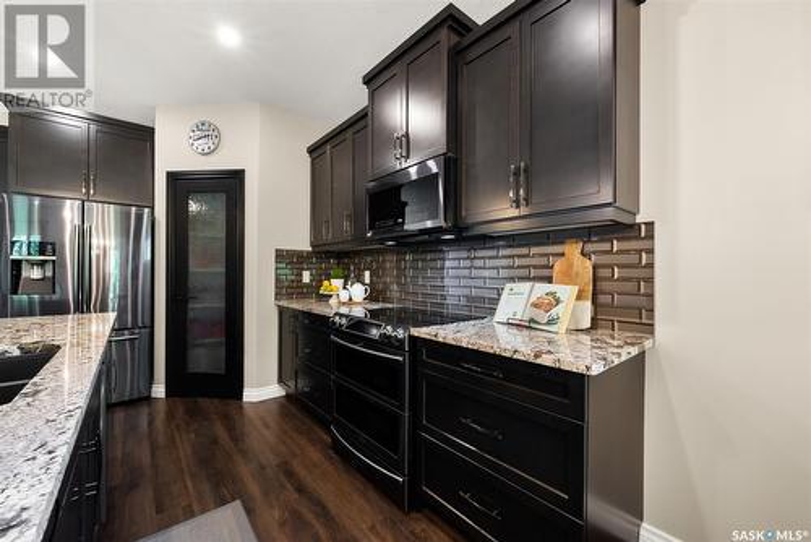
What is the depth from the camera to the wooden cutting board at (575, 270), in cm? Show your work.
Edges: (576, 239), (577, 300)
Physical size parallel to the image plane ~ 30.0 cm
Size in the image = sqrt((577 - 576)**2 + (300 - 239)**2) = 61 px
Focal length ~ 360 px
Distance from the camera = focal length * physical size / size in the image = 360 * 30.0 / 61 = 177.0 cm
